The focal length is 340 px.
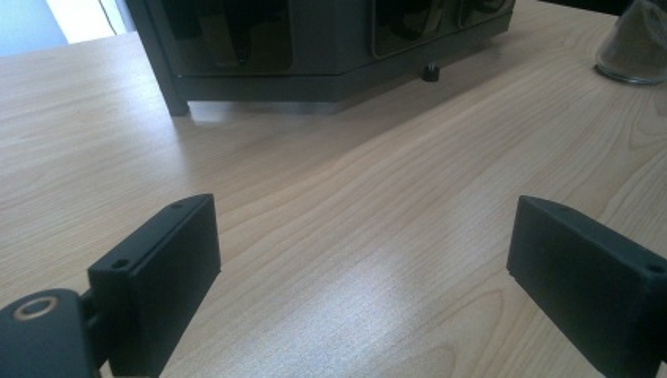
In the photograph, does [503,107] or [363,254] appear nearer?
[363,254]

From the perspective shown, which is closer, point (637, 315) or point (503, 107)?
point (637, 315)

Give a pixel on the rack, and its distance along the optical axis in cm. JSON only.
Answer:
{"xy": [316, 48], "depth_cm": 21.7}

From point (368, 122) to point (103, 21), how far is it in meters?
2.333

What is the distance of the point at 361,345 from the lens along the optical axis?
0.130 m

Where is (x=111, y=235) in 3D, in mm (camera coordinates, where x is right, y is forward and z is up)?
(-112, 172, -23)

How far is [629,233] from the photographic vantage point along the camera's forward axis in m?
0.171

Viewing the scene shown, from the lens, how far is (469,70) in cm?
32.9

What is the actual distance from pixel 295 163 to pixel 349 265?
0.278 feet

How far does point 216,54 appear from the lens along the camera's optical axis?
0.206 m

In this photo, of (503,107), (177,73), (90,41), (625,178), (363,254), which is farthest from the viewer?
(90,41)

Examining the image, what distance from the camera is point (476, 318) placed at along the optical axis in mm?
138

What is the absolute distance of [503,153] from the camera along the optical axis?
8.84 inches

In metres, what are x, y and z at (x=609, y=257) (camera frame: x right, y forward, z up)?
(0.055, 0.068, -0.014)

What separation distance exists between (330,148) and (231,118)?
86 millimetres

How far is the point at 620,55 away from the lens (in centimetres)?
29.6

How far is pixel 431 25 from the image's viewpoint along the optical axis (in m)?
0.248

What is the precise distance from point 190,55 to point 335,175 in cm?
12.7
